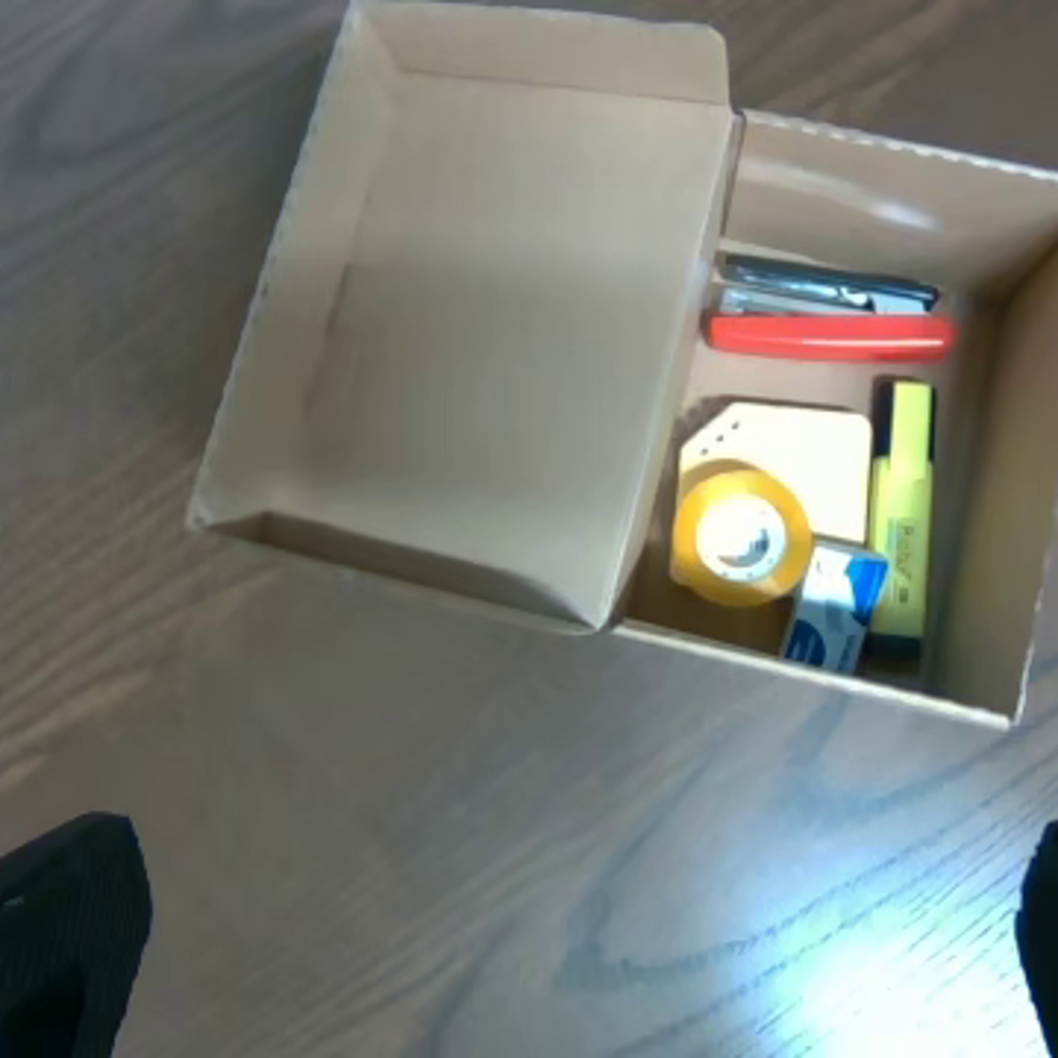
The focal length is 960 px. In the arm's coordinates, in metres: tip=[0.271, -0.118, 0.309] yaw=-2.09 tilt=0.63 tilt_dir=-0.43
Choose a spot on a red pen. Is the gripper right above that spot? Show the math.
Red pen: pixel (844, 339)
Spot straight below the gripper: (618, 736)
Offset right in the picture: about 0.097 m
Offset up in the picture: about 0.168 m
Picture right, in the arm's axes = (cos(yaw), sin(yaw)) = (cos(-2.09), sin(-2.09)) = (-0.496, -0.868)
Picture up, in the arm's axes = (-sin(yaw), cos(yaw)) = (0.868, -0.496)
Move = offset right * picture right + offset up * picture up = 0.097 * (-0.496, -0.868) + 0.168 * (0.868, -0.496) = (0.098, -0.168) m
Goal = tip + move = (0.271, -0.118) + (0.098, -0.168) = (0.369, -0.286) m
Length of the move = sqrt(0.098^2 + (-0.168)^2) = 0.194 m
Lined up (within 0.02 m)? 0.194 >= 0.02, so no
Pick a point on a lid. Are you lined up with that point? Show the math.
Lid: pixel (459, 365)
Spot straight below the gripper: (618, 736)
Offset right in the picture: about -0.053 m
Offset up in the picture: about 0.130 m
Picture right, in the arm's axes = (cos(yaw), sin(yaw)) = (cos(-2.09), sin(-2.09)) = (-0.496, -0.868)
Picture up, in the arm's axes = (-sin(yaw), cos(yaw)) = (0.868, -0.496)
Move = offset right * picture right + offset up * picture up = -0.053 * (-0.496, -0.868) + 0.130 * (0.868, -0.496) = (0.139, -0.018) m
Goal = tip + move = (0.271, -0.118) + (0.139, -0.018) = (0.410, -0.136) m
Length of the move = sqrt(0.139^2 + (-0.018)^2) = 0.140 m
Lined up (within 0.02 m)? 0.140 >= 0.02, so no
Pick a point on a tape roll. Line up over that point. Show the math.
Tape roll: pixel (739, 527)
Spot straight below the gripper: (618, 736)
Offset right in the picture: about 0.050 m
Offset up in the picture: about 0.086 m
Picture right, in the arm's axes = (cos(yaw), sin(yaw)) = (cos(-2.09), sin(-2.09)) = (-0.496, -0.868)
Picture up, in the arm's axes = (-sin(yaw), cos(yaw)) = (0.868, -0.496)
Move = offset right * picture right + offset up * picture up = 0.050 * (-0.496, -0.868) + 0.086 * (0.868, -0.496) = (0.050, -0.086) m
Goal = tip + move = (0.271, -0.118) + (0.050, -0.086) = (0.321, -0.204) m
Length of the move = sqrt(0.050^2 + (-0.086)^2) = 0.099 m
Lined up before the move (within 0.02 m)? 0.099 >= 0.02, so no
